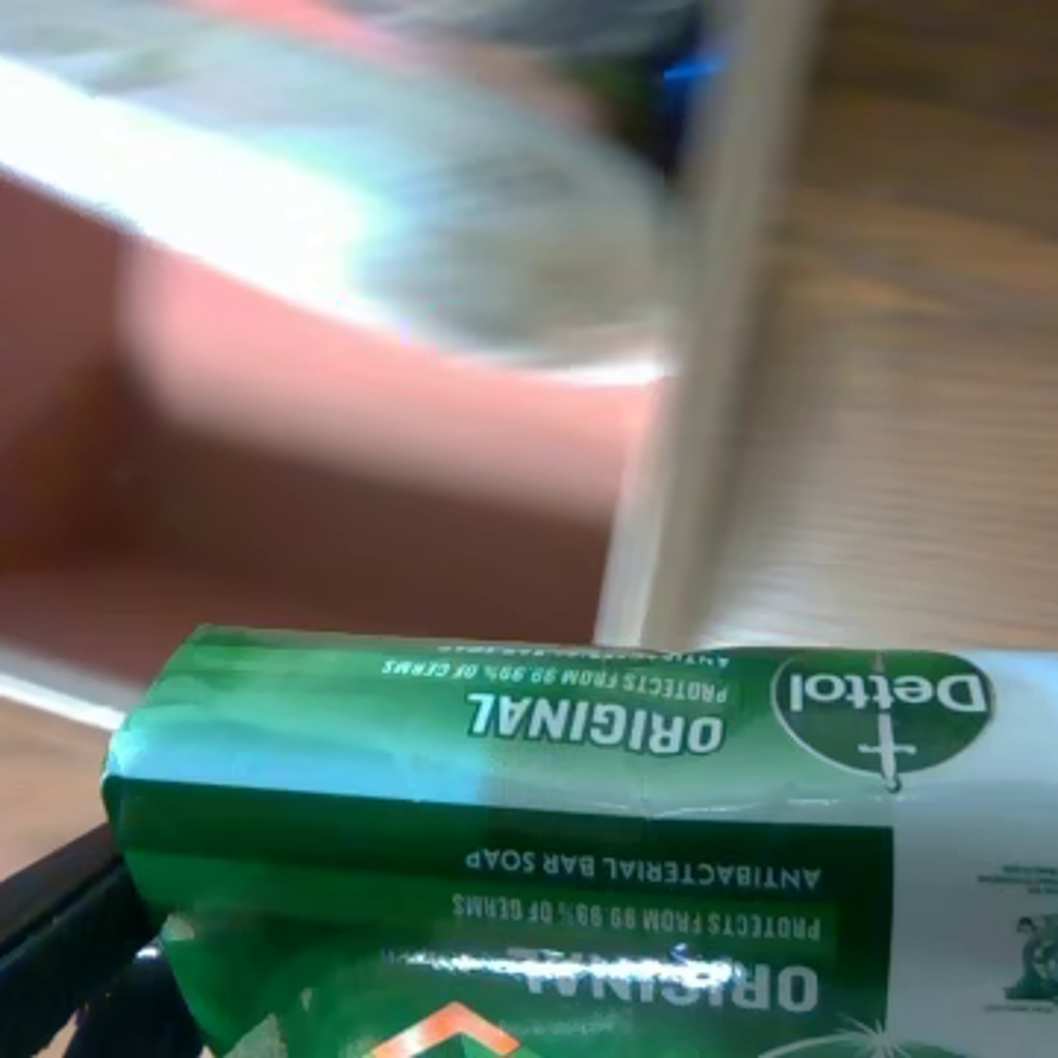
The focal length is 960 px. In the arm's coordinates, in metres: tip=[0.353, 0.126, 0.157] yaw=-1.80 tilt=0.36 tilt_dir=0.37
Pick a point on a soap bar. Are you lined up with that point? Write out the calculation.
Soap bar: pixel (492, 850)
Going straight down, the gripper lands at: (653, 874)
Error right in the image ~ -0.006 m
Error up in the image ~ 0.015 m
Image right, in the arm's axes = (cos(yaw), sin(yaw)) = (cos(-1.80), sin(-1.80)) = (-0.227, -0.974)
Image up, in the arm's axes = (-sin(yaw), cos(yaw)) = (0.974, -0.227)
Move = error right * image right + error up * image up = -0.006 * (-0.227, -0.974) + 0.015 * (0.974, -0.227) = (0.016, 0.002) m
New position = tip + move = (0.353, 0.126) + (0.016, 0.002) = (0.369, 0.128) m
Distance to move = sqrt(0.016**2 + 0.002**2) = 0.016 m
Lined up (within 0.02 m)? 0.016 < 0.02, so yes
